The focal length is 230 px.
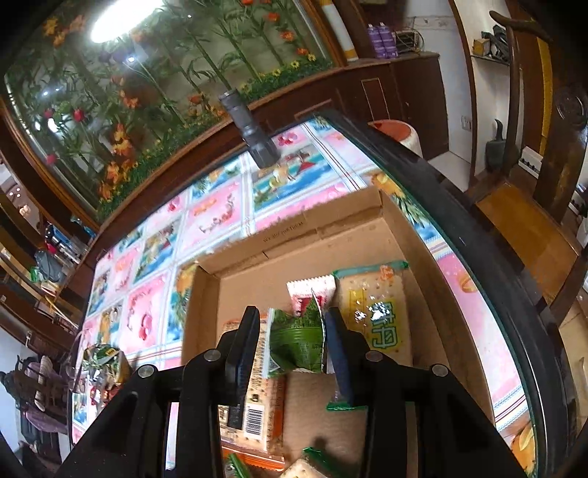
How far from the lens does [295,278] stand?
0.21 metres

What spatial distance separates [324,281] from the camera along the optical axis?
178mm

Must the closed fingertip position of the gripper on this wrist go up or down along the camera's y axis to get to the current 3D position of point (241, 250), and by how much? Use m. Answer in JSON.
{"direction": "up", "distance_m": 0.040}

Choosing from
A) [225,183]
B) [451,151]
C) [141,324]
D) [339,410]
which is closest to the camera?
[339,410]

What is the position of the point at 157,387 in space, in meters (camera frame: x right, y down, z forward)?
(-0.049, 0.049, 0.062)

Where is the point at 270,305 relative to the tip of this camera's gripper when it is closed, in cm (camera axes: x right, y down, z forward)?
(-2.0, 1.1, 7.9)

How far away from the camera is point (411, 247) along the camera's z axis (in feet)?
0.52

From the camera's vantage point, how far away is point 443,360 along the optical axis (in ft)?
0.38

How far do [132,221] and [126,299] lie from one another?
3.565ft

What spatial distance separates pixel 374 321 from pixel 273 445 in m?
0.11

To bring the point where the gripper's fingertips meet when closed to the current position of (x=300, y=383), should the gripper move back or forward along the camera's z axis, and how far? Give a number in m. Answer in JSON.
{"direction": "forward", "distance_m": 0.020}

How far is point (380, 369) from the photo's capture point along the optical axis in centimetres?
6.9

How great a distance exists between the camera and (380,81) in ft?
2.85

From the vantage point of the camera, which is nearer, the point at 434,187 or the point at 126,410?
the point at 126,410

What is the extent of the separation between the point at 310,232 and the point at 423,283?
0.12 m

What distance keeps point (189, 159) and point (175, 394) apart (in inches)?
48.27

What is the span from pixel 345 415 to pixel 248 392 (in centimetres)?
7.1

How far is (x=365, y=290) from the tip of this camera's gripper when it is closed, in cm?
5.8

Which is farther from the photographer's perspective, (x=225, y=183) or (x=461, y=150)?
(x=461, y=150)

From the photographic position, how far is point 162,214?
469mm

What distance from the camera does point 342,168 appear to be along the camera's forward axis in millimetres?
287

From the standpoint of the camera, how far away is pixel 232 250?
224 millimetres

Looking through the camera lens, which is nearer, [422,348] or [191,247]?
[422,348]

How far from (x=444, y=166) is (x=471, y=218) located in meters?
1.41

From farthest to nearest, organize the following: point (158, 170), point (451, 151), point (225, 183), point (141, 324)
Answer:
point (451, 151), point (158, 170), point (225, 183), point (141, 324)

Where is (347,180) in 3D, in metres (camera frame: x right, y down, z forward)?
(0.072, -0.092, 0.268)

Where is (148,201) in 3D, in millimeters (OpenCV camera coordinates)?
(-834, -307, 1112)
